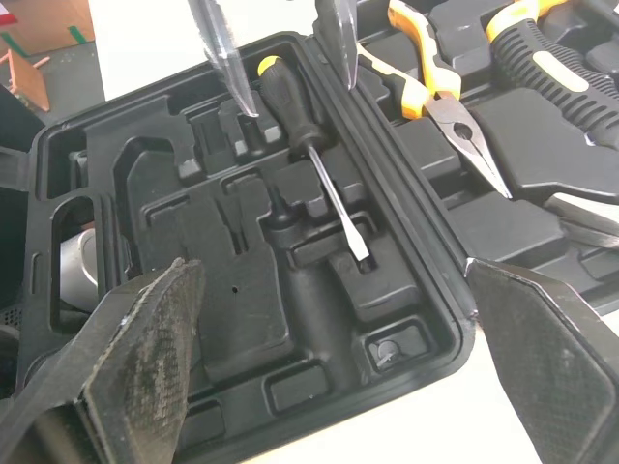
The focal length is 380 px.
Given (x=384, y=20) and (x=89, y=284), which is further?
(x=384, y=20)

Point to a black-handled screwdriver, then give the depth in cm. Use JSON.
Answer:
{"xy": [309, 145], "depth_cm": 20.1}

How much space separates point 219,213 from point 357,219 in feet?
0.231

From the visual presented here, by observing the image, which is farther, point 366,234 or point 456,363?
point 366,234

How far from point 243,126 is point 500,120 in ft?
0.458

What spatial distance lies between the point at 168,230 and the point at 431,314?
13.9 centimetres

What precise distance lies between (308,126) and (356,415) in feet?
0.467

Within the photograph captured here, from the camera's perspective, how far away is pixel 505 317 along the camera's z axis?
0.082 meters

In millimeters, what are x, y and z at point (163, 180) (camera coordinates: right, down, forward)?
(-86, -32, 224)

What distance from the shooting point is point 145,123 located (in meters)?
0.239

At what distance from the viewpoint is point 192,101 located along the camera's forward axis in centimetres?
25.0

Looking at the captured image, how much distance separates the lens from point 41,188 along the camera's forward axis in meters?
0.216

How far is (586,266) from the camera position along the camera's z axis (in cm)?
16.0

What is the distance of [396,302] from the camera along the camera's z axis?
155mm

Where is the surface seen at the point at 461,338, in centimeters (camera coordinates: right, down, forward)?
(5.5, 3.8, 13.7)

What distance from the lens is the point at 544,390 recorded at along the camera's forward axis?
6.9 cm

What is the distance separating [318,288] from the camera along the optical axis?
171 millimetres

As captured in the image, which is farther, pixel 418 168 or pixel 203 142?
pixel 203 142
